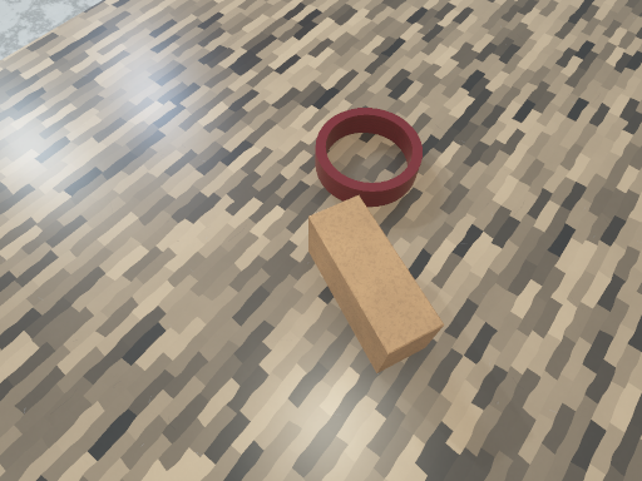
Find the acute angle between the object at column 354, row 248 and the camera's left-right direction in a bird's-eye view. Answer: 63 deg
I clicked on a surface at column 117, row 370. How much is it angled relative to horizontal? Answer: 0 deg
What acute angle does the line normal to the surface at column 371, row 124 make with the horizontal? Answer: 0 deg
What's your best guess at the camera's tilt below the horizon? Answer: 62 deg
